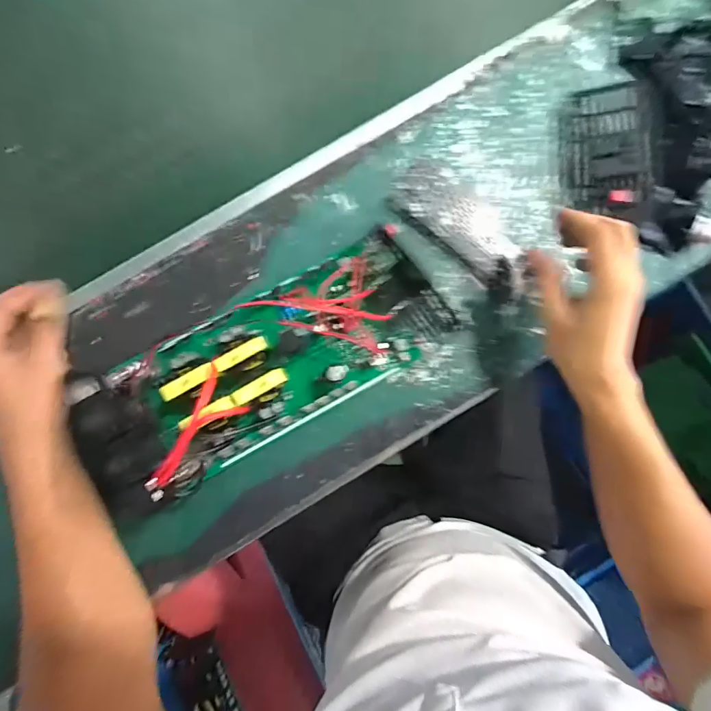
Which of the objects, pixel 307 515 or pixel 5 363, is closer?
pixel 5 363

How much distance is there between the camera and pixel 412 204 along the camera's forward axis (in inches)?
14.50

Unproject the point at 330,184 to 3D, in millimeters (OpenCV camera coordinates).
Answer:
(-24, -166, 378)

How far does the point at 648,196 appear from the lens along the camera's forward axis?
35.3 centimetres

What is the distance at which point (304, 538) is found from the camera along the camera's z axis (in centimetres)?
59.9

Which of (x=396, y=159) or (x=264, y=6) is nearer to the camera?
(x=396, y=159)

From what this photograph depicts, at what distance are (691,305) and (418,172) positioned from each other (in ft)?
2.73

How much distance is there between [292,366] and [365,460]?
0.11m

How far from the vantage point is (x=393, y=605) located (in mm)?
378

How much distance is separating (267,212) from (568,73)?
0.33 m

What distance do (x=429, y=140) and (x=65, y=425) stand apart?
412 millimetres

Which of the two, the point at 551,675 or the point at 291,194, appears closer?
the point at 551,675

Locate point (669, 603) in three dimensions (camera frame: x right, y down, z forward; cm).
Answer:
(26.1, 20.7, 32.3)

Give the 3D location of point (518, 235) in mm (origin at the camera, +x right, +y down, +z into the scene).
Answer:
(160, -118, 382)

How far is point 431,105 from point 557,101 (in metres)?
0.13

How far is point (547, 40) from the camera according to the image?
38.7 cm

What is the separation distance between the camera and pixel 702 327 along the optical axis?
858 millimetres

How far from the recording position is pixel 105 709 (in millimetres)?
308

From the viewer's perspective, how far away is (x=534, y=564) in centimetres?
44.3

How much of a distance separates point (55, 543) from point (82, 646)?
0.283 ft

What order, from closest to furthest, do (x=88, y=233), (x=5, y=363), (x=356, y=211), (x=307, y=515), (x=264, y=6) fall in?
(x=5, y=363) < (x=356, y=211) < (x=307, y=515) < (x=264, y=6) < (x=88, y=233)

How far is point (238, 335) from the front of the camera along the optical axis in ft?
1.16

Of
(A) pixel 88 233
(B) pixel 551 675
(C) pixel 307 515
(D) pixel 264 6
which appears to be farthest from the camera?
(A) pixel 88 233
